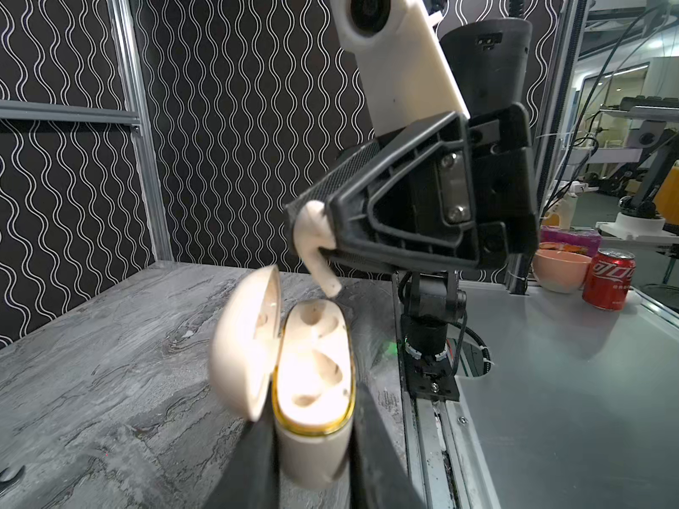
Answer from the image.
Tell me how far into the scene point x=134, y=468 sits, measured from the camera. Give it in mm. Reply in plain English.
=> Point x=134, y=468 sits about 326 mm away.
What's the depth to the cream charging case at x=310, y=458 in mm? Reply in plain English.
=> 68 mm from the camera.
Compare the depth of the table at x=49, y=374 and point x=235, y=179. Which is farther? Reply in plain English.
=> My answer is point x=235, y=179.
